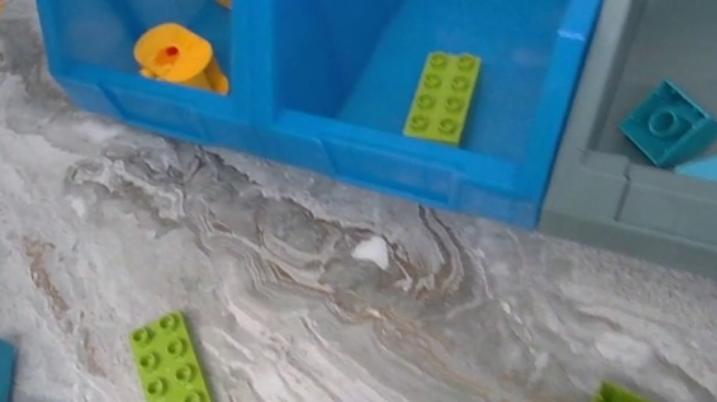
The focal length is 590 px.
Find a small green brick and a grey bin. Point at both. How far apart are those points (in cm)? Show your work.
Small green brick: at (448, 83), depth ~ 33.9 cm
Grey bin: at (705, 8), depth ~ 35.3 cm
Offset in the image plane ~ 16.8 cm
Depth offset = 35.3 - 33.9 = 1.4 cm
Total distance = sqrt(offset in the image plane**2 + depth offset**2) = sqrt(16.8**2 + 1.4**2) = 16.9 cm
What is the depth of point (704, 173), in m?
0.266
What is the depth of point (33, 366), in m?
0.335
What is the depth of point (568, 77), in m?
0.231
